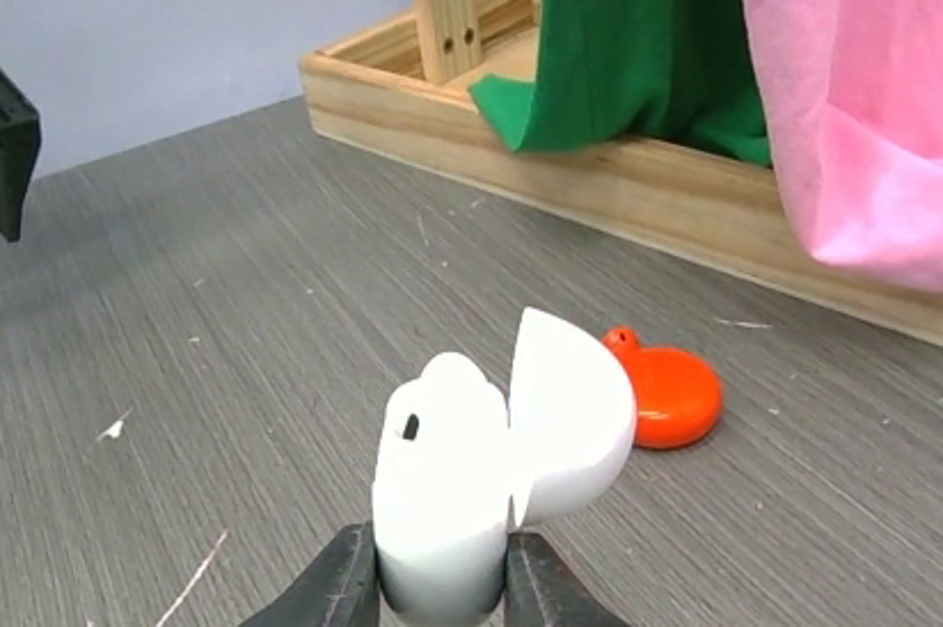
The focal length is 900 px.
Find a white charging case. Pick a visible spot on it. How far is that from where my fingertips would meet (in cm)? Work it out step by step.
Where the fingertips would meet: at (441, 548), depth ~ 14.9 cm
White charging case: at (474, 465), depth ~ 13.0 cm
Ahead = object depth - fingertip depth = 13.0 - 14.9 = -1.9 cm
Right of the fingertips ~ 0.5 cm
Down from the fingertips ~ -1.4 cm
Total distance = sqrt(ahead**2 + right**2 + down**2) = sqrt((-1.9)**2 + 0.5**2 + (-1.4)**2) = 2.4 cm
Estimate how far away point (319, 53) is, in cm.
59.4
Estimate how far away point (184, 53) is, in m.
0.677
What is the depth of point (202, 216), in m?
0.559
